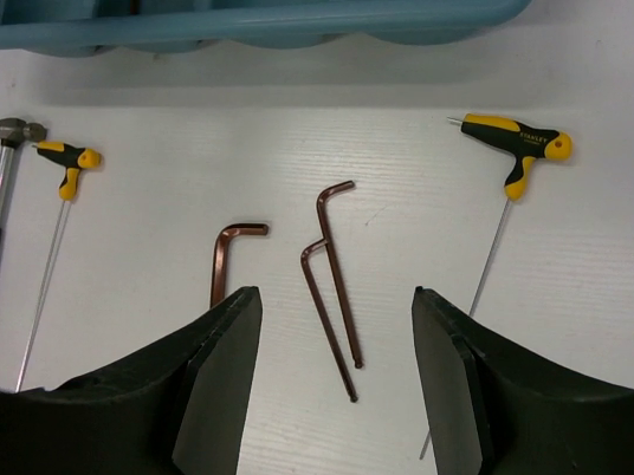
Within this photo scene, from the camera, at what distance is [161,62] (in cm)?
45.5

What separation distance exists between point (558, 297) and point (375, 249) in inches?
5.29

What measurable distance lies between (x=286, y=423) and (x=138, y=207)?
0.238 meters

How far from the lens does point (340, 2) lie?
29.8 cm

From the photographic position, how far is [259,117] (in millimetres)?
411

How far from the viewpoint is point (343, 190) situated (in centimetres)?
37.7

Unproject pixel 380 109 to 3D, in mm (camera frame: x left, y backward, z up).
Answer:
(-51, -374, 104)

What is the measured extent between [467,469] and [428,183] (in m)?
0.287

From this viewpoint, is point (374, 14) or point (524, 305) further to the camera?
point (524, 305)

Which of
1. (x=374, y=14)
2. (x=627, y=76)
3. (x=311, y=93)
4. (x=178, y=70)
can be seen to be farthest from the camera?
(x=178, y=70)

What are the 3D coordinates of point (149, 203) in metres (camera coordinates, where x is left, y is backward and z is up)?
(0.156, -0.440, 0.032)

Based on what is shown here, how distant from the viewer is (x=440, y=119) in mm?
356

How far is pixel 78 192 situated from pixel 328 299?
0.927 feet

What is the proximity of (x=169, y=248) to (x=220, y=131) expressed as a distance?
0.115 m

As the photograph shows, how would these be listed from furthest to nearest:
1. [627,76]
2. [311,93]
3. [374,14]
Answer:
[311,93], [627,76], [374,14]

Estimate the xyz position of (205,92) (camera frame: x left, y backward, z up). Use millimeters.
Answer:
(103, -433, 134)

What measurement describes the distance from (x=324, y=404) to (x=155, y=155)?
273 mm

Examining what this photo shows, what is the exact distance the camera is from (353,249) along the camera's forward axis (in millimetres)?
369

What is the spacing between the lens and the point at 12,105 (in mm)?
517

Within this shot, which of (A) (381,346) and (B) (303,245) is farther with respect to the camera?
(B) (303,245)

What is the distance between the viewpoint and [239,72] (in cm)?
42.3

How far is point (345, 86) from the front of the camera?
1.268ft
